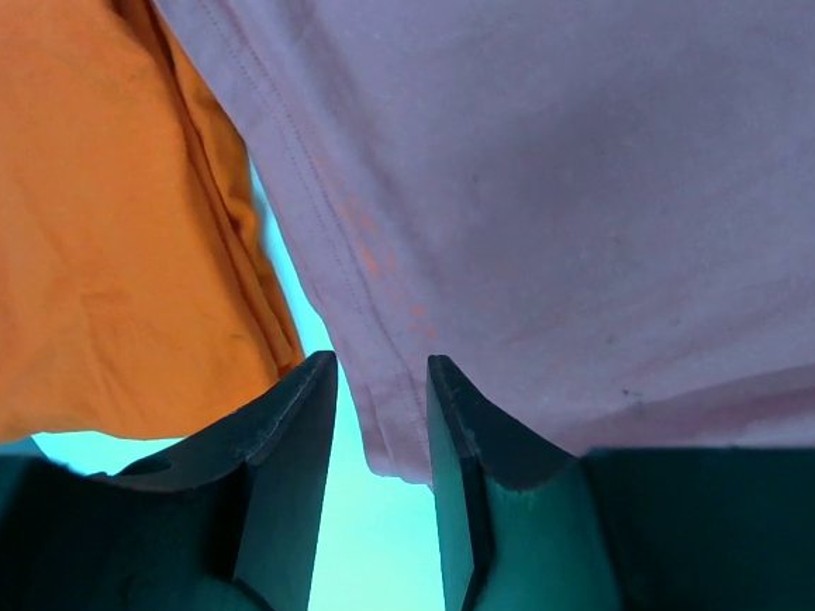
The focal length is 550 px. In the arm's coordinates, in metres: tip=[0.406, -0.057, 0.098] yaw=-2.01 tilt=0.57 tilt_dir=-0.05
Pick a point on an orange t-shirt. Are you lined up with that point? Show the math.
Orange t-shirt: at (123, 310)
Going straight down, the gripper lands at: (435, 277)
Offset right in the image: about -0.142 m
Offset up in the image: about -0.024 m
Image right, in the arm's axes = (cos(yaw), sin(yaw)) = (cos(-2.01), sin(-2.01)) = (-0.425, -0.905)
Image up, in the arm's axes = (-sin(yaw), cos(yaw)) = (0.905, -0.425)
Move = offset right * image right + offset up * image up = -0.142 * (-0.425, -0.905) + (-0.024) * (0.905, -0.425) = (0.039, 0.139) m
Target = tip + move = (0.406, -0.057) + (0.039, 0.139) = (0.445, 0.082) m
Distance to move = sqrt(0.039^2 + 0.139^2) = 0.144 m
Lined up (within 0.02 m)? 0.144 >= 0.02, so no
